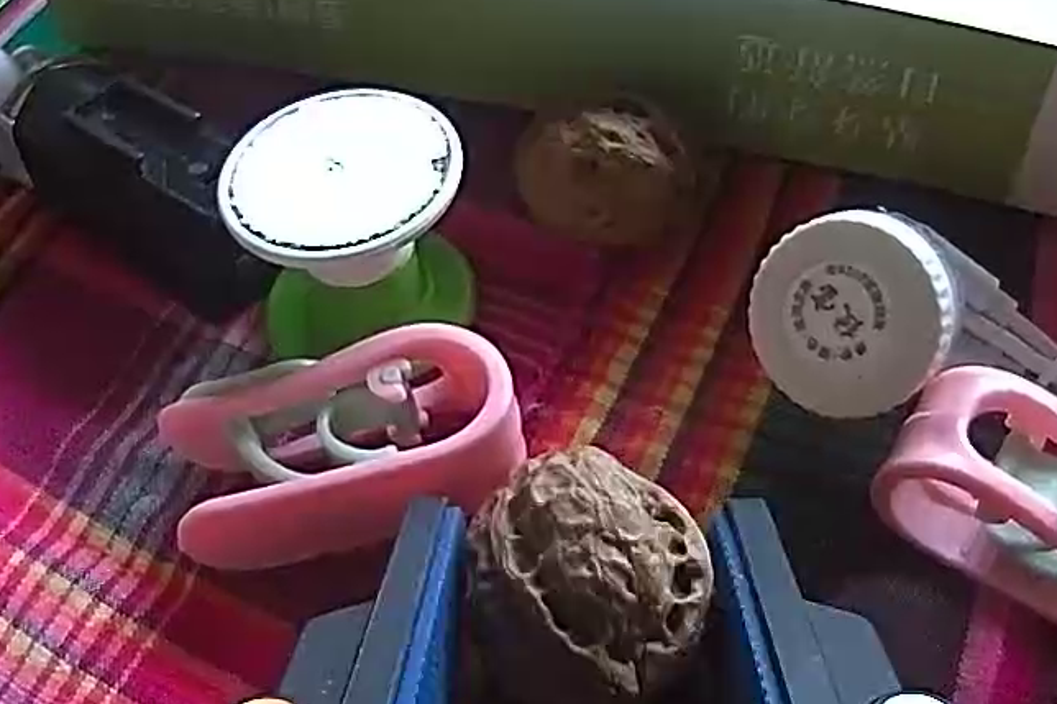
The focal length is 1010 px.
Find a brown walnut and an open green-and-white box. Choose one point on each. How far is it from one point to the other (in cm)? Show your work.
Brown walnut: at (593, 588), depth ≈ 10.1 cm
Open green-and-white box: at (585, 30), depth ≈ 16.5 cm
Gap across the image ≈ 7.3 cm
Depth gap = 16.5 - 10.1 = 6.4 cm
Total distance = sqrt(gap across the image^2 + depth gap^2) = sqrt(7.3^2 + 6.4^2) = 9.7 cm
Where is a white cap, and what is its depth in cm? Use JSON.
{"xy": [855, 317], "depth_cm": 12.6}
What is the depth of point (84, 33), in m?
0.204
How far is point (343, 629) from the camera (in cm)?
9.4
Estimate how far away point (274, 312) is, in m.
0.150
